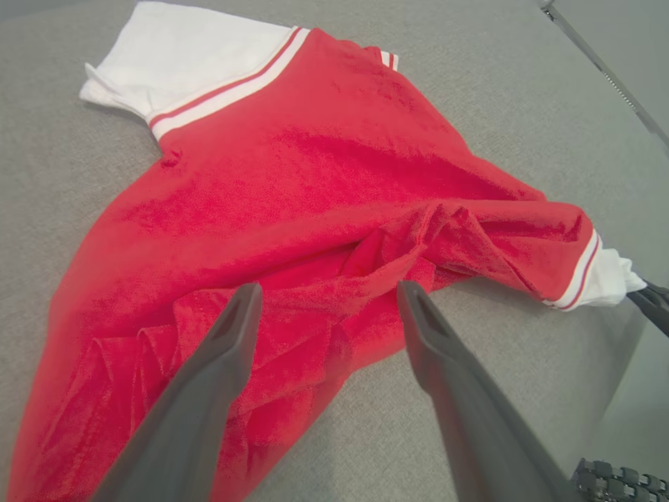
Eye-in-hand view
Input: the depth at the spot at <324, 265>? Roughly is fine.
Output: 17 cm
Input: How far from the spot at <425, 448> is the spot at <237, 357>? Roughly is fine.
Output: 17 cm
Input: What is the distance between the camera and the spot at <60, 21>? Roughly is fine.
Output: 21 cm
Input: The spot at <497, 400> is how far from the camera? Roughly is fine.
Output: 6 cm
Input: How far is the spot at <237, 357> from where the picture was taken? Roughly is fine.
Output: 8 cm
